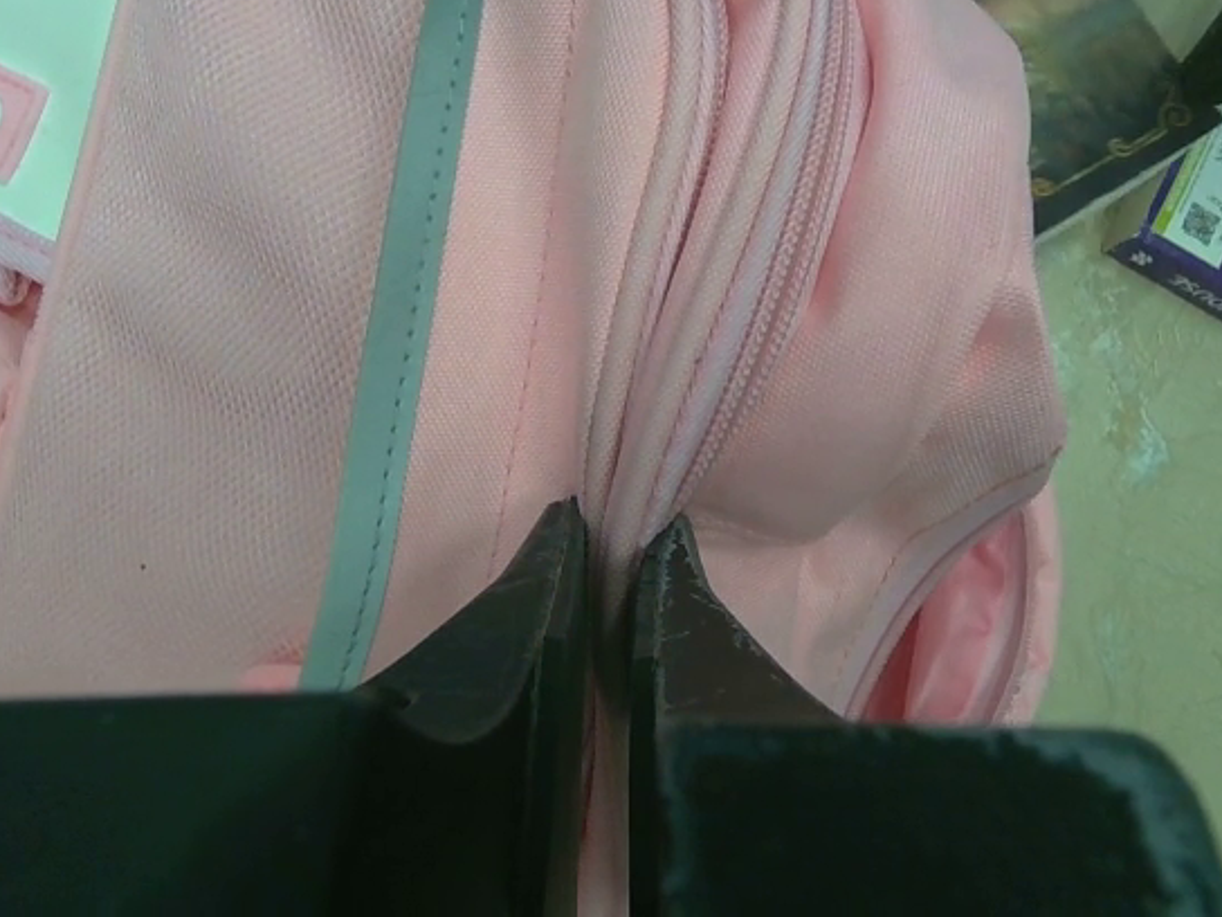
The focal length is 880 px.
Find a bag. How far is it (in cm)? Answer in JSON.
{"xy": [526, 174], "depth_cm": 14.4}
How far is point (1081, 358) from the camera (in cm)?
31.7
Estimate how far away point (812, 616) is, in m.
0.171
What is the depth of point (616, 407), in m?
0.127
